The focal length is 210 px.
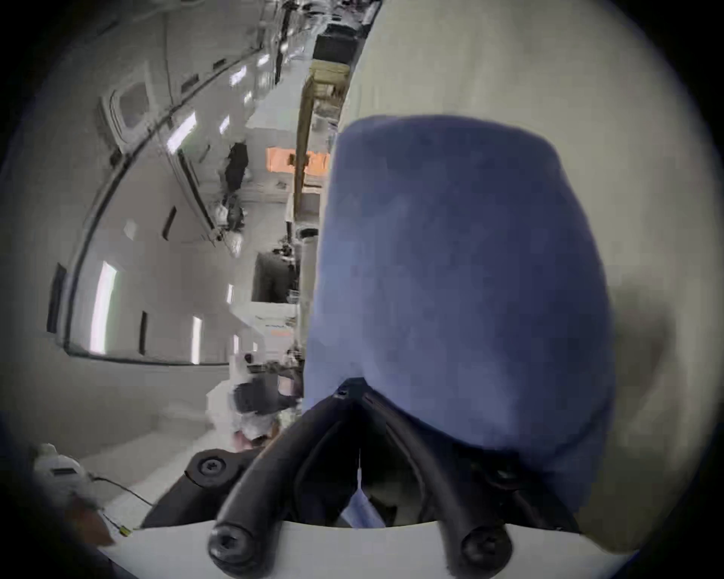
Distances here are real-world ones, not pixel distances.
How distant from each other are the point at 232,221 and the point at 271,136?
323.0cm

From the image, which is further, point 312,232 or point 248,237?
point 248,237

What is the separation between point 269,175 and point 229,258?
337.5 cm

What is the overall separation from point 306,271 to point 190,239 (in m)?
6.46

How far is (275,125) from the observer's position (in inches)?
197.31

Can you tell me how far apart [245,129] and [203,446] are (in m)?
9.40

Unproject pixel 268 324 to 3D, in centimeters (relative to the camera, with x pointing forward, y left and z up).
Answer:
(690.0, 325.9, -120.2)

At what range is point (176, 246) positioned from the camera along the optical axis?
4.94 m

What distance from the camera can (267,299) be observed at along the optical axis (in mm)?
6905

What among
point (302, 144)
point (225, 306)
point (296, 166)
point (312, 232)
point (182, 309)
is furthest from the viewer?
point (225, 306)

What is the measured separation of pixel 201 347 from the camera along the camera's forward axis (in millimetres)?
5398

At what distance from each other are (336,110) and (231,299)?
7063mm

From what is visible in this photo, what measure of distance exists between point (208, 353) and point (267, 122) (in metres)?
7.62

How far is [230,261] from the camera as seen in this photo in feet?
21.50

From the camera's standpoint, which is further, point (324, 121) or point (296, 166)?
point (324, 121)

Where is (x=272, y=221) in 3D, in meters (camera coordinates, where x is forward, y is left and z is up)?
(7.042, 3.228, 2.458)

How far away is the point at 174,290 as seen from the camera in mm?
4818

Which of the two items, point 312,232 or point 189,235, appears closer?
point 312,232

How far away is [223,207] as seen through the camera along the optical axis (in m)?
5.92

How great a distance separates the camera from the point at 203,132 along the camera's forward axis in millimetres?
4524

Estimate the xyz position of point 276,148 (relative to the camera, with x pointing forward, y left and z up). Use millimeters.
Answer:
(5765, 2872, 4698)

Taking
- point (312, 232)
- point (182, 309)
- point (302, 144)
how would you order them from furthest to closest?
point (182, 309)
point (312, 232)
point (302, 144)

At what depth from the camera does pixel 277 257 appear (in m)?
6.97
